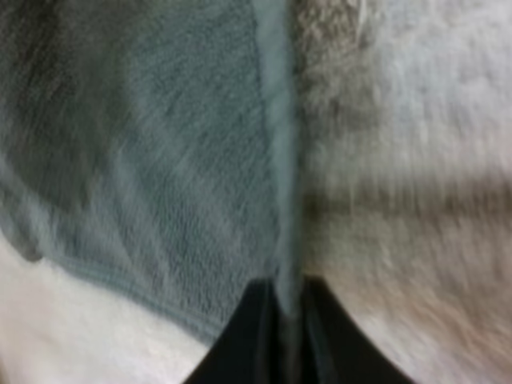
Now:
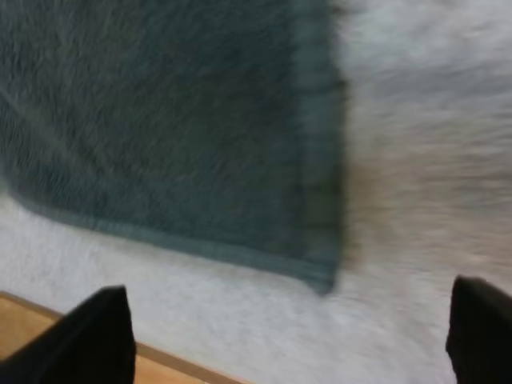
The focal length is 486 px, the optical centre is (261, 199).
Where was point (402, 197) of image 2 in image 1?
out of view
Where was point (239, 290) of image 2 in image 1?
out of view
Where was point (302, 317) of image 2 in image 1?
out of view
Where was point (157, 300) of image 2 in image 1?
out of view
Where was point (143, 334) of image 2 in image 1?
out of view
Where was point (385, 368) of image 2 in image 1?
out of view
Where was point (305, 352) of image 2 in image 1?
out of view
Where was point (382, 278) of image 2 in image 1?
out of view
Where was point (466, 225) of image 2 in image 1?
out of view
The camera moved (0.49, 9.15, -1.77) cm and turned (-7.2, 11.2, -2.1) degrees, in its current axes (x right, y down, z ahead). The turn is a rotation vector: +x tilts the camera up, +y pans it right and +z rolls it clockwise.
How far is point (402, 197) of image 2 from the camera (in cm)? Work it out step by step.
Same point in image 1: out of view, so can't triangulate
Estimated depth: about 15.7 cm
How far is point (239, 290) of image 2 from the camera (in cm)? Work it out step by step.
Same point in image 1: out of view, so can't triangulate
Estimated depth: about 21.8 cm
